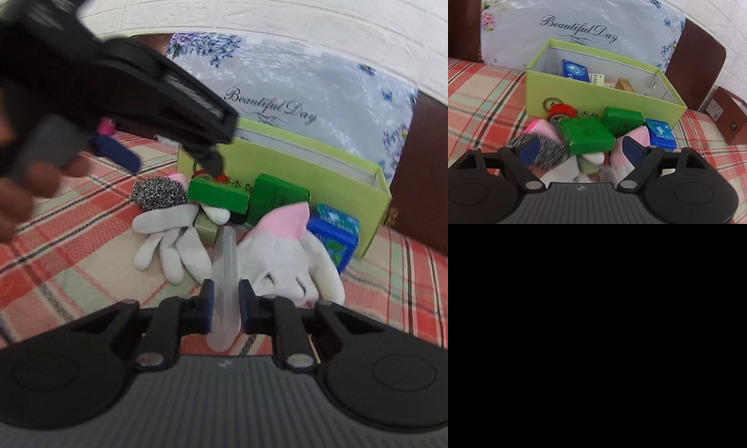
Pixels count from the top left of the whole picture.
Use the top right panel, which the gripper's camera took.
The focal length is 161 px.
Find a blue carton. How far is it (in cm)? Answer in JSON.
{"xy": [574, 71], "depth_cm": 30.0}
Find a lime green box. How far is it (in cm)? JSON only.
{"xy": [604, 96], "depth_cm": 22.9}
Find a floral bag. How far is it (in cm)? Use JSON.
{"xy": [578, 11], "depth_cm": 29.7}
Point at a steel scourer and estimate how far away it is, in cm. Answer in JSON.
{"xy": [544, 151], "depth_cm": 18.0}
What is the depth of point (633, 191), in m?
0.054
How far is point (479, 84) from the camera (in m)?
0.288
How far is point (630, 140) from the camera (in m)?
0.123
